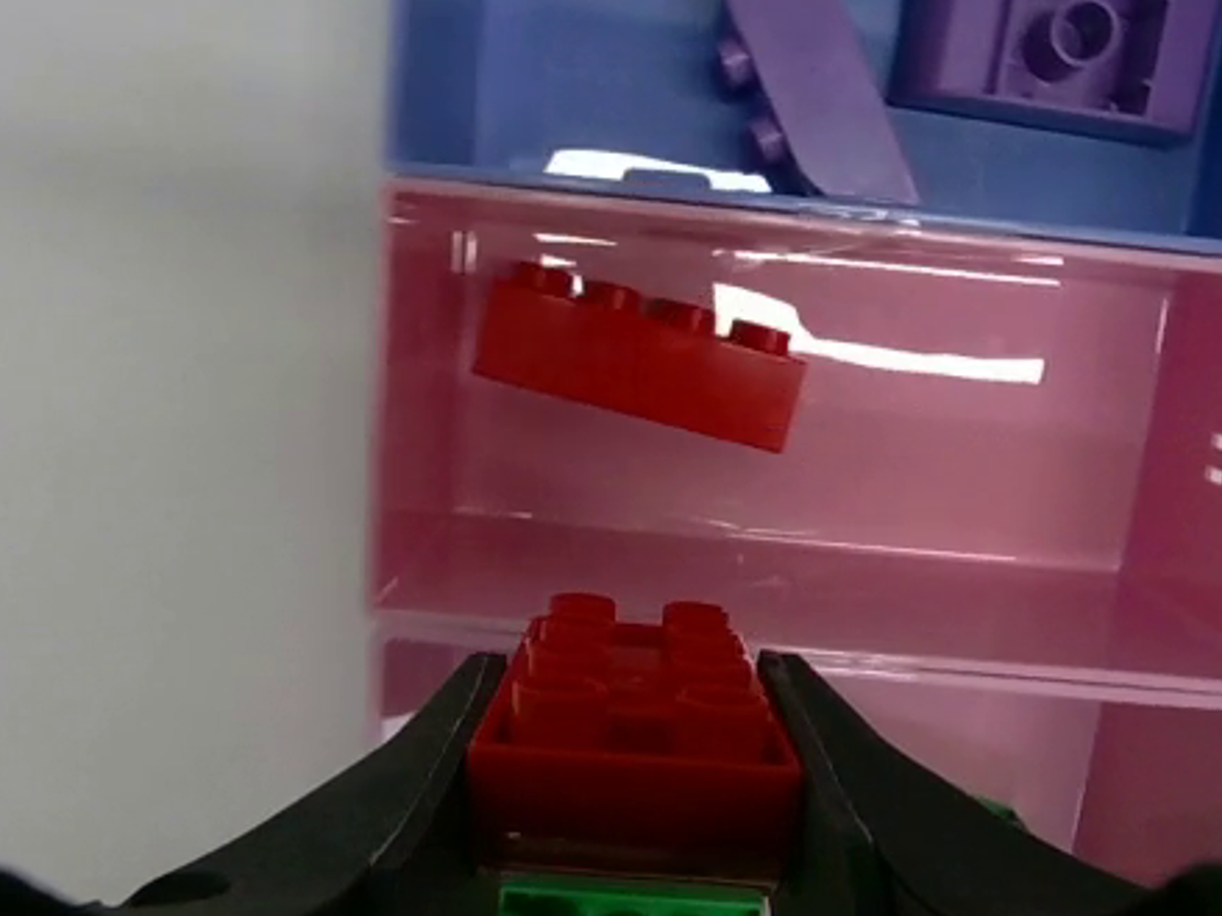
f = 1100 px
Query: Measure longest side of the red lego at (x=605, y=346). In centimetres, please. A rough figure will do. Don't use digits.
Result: six centimetres
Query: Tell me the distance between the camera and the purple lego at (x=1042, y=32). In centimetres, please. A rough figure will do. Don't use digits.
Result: twenty-one centimetres
